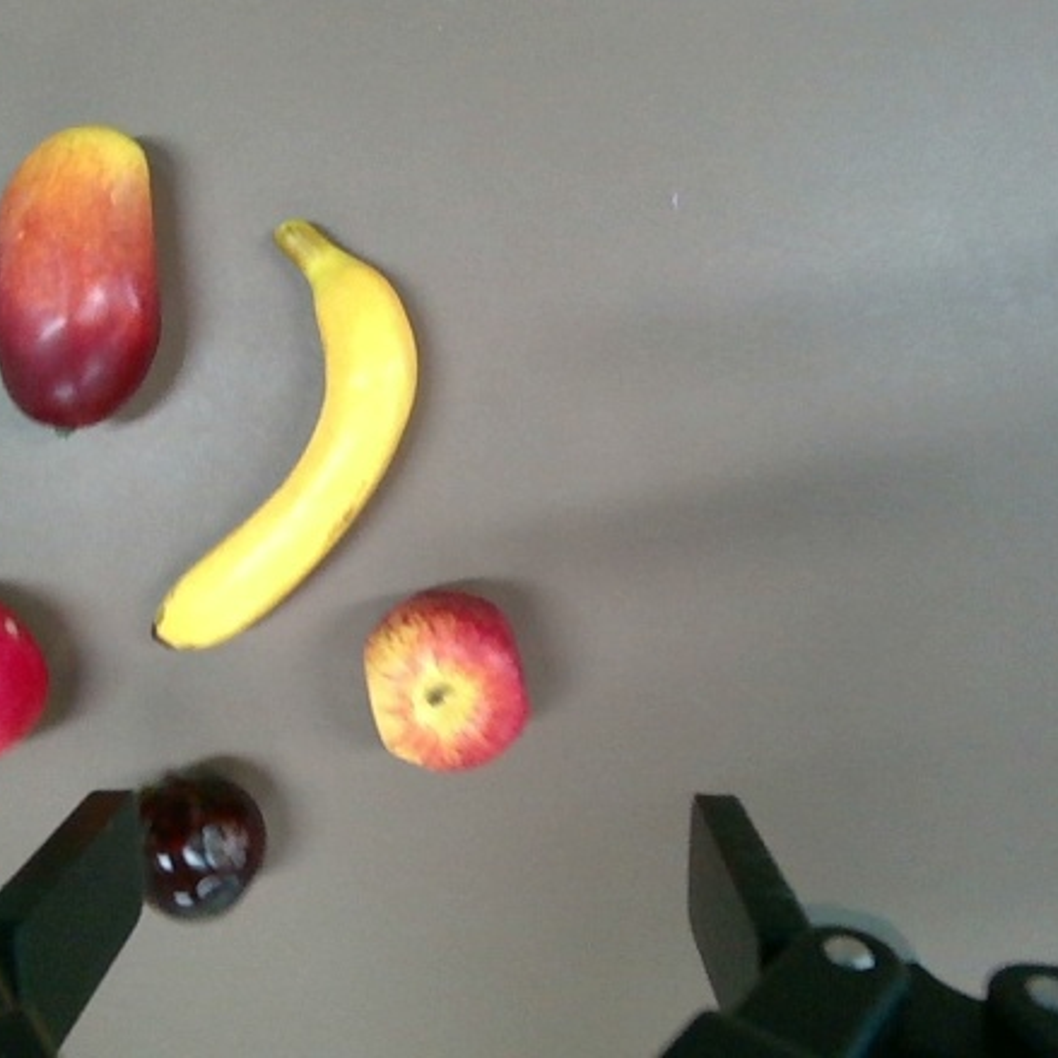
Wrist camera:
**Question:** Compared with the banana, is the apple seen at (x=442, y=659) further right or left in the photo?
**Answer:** right

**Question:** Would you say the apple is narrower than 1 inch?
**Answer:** no

